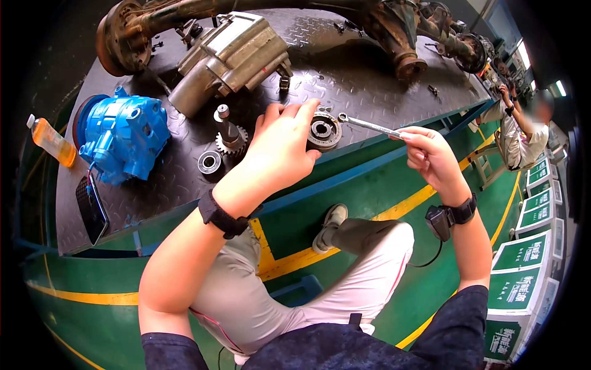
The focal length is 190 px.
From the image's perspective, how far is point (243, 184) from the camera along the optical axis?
19.3 cm

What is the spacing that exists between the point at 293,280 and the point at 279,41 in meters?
0.908

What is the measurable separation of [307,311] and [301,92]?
54.5 centimetres

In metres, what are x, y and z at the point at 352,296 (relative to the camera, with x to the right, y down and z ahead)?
(0.167, 0.340, 0.436)

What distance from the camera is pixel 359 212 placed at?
1008 millimetres

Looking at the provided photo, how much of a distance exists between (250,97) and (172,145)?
0.564ft

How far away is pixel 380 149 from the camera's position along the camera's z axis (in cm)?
115.4

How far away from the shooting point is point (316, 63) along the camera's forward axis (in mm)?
405

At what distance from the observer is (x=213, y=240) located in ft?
0.615

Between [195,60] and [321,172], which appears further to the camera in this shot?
[321,172]

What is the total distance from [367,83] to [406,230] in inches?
16.71

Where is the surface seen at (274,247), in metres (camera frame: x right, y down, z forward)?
(-0.094, 0.356, 0.894)

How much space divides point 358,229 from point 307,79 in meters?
0.514

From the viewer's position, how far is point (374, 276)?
443mm

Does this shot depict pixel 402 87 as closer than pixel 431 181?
No

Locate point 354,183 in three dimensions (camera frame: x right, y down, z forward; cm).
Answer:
(35.6, 4.7, 107.5)

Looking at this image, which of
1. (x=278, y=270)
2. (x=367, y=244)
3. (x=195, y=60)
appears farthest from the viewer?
(x=278, y=270)

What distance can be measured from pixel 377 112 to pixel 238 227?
1.150 feet

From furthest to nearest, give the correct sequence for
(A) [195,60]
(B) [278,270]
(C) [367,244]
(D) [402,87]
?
(B) [278,270] > (C) [367,244] > (D) [402,87] > (A) [195,60]

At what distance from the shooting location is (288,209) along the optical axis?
0.952 meters

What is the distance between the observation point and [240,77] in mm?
214

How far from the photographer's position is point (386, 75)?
17.30 inches

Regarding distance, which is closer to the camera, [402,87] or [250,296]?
[250,296]
